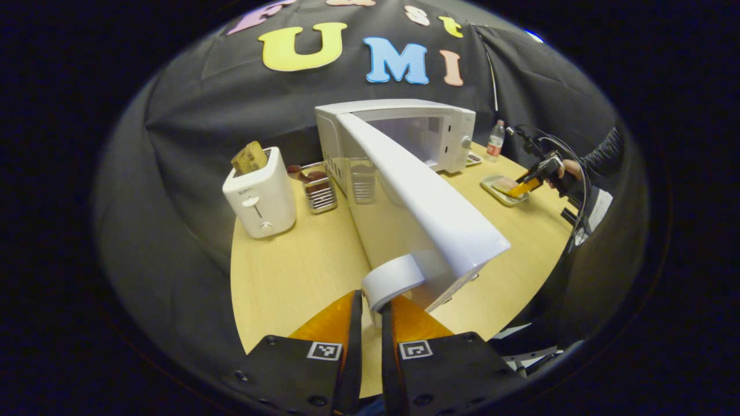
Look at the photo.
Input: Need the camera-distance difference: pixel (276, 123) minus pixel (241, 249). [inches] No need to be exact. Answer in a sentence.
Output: Along the depth axis, pixel (276, 123) lies beyond pixel (241, 249) by 6 in.
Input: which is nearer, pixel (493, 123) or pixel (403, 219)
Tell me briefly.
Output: Depth-wise, of pixel (493, 123) and pixel (403, 219), the nearer is pixel (403, 219).
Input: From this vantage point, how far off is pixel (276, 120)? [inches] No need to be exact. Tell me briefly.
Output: The z-distance from the camera to pixel (276, 120) is 20 in.
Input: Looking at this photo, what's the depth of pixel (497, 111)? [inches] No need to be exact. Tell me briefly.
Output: The camera sees pixel (497, 111) at a depth of 35 in.
